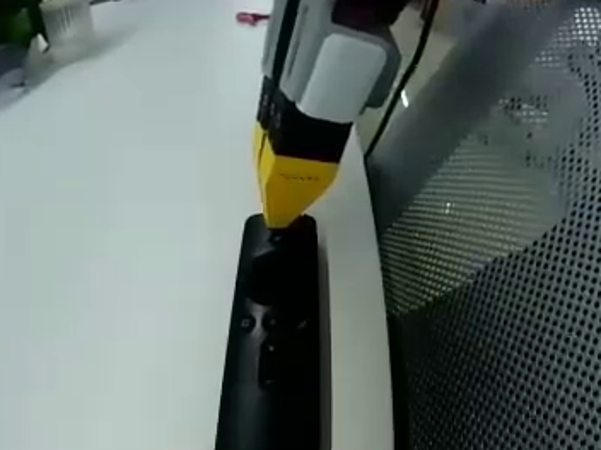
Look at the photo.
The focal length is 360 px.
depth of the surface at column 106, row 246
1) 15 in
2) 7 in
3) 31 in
2)
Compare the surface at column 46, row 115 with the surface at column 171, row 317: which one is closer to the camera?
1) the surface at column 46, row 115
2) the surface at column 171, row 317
2)
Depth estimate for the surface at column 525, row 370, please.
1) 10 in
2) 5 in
2)
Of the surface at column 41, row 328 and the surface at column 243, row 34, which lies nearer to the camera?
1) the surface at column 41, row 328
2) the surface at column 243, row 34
1)
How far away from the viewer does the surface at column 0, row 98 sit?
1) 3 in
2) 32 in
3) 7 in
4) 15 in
4)
